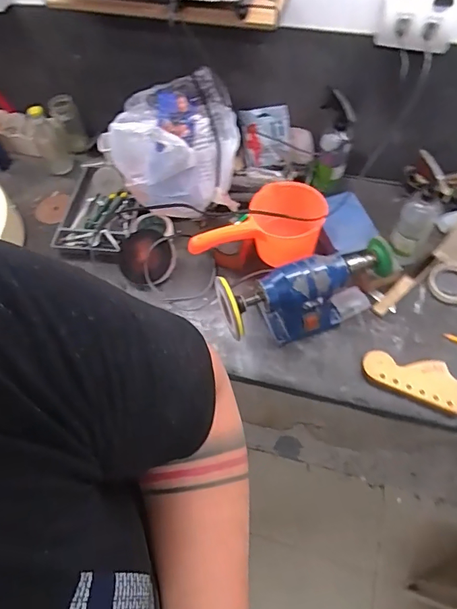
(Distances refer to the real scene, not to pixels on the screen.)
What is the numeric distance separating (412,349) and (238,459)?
597mm

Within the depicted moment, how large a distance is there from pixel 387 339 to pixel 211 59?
0.72m

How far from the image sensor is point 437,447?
143.0 centimetres

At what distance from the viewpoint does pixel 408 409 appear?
0.78 metres

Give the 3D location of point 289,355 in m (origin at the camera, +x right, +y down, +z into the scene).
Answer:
(0.121, 0.101, 0.849)

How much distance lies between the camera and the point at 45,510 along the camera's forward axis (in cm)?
18.0

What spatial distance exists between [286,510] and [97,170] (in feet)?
3.91

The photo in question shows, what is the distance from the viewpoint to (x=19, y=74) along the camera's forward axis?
1.09m

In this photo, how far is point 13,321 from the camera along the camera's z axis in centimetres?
17.4

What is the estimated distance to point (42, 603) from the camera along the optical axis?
179 millimetres

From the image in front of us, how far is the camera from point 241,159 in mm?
1086

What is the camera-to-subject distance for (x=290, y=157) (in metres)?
1.06

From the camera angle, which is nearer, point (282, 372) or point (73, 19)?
point (282, 372)

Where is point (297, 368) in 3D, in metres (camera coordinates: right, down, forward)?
(0.136, 0.127, 0.839)

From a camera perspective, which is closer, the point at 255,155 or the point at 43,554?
the point at 43,554

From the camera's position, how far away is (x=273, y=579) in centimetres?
131.2

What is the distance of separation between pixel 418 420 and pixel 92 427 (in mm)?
729

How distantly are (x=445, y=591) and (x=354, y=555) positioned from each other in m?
0.26

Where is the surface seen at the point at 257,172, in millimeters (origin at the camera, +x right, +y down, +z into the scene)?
(71, -319, 1030)

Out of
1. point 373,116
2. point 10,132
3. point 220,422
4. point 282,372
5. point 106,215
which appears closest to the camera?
point 220,422

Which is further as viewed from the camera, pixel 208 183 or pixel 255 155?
pixel 255 155

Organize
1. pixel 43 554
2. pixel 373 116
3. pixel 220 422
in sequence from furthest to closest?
pixel 373 116
pixel 220 422
pixel 43 554

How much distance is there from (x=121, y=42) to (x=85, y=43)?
0.287 feet
